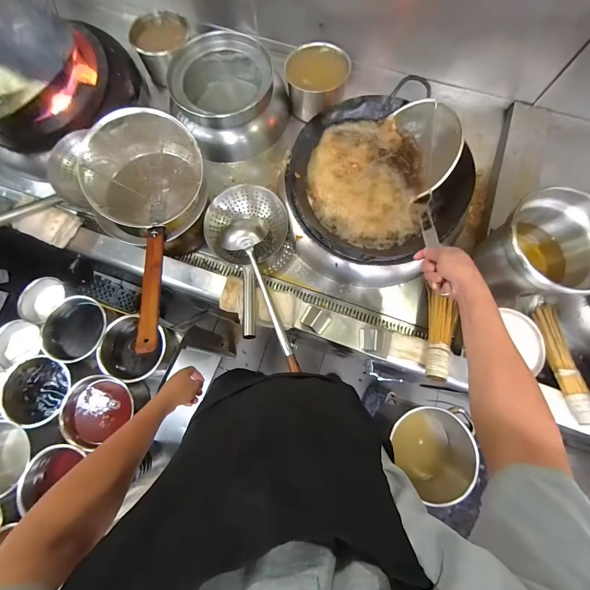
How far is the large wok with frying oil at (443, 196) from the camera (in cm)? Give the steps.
Edge pixels: (285, 176), (475, 177)
True span: about 47.5 cm
Span in the image = sqrt((475 - 285)^2 + (177 - 176)^2) = 190 px
Focal length: about 290 px
Distance = focal length * true span / span in the image = 290 * 47.5 / 190 = 72.5 cm
